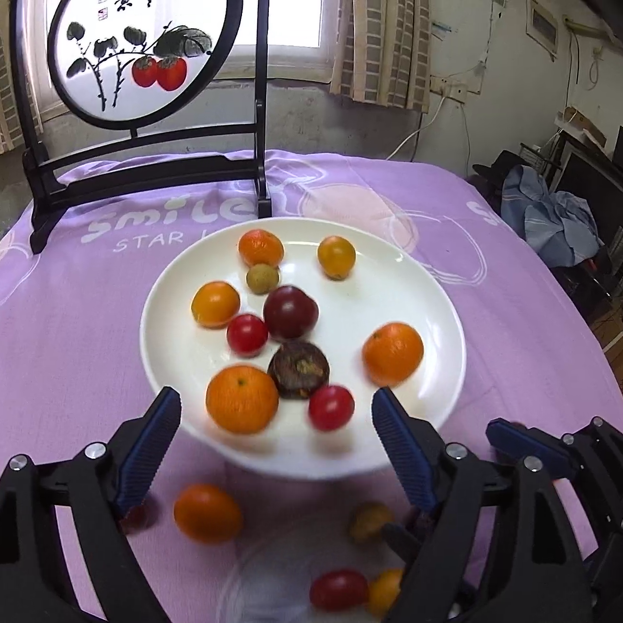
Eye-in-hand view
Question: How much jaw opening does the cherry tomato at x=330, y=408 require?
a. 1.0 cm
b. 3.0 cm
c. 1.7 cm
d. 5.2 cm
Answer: b

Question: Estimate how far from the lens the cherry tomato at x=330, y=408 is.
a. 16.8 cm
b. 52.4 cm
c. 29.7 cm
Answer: a

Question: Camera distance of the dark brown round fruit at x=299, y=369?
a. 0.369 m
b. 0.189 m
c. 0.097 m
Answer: b

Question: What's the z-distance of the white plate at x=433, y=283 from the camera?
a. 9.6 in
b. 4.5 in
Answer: a

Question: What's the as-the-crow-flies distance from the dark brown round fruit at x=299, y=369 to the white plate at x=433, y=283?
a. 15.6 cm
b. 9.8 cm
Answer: a

